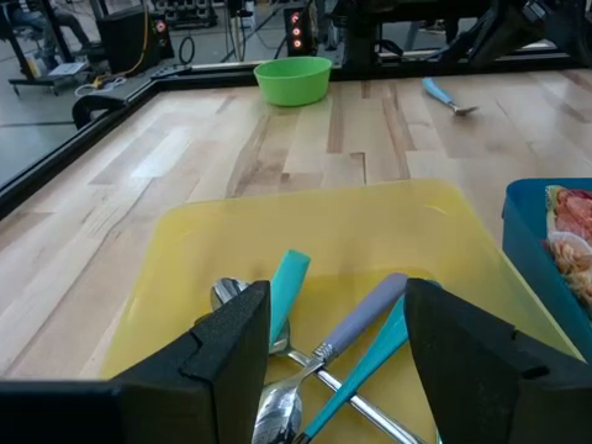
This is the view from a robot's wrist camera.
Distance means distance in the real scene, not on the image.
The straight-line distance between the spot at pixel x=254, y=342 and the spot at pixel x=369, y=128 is 0.457 meters.
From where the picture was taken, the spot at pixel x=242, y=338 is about 0.075 meters away.
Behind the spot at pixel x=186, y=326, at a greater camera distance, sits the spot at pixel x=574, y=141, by 0.169 meters.
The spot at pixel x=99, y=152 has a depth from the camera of 0.528 meters.
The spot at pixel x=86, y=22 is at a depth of 4.338 meters.
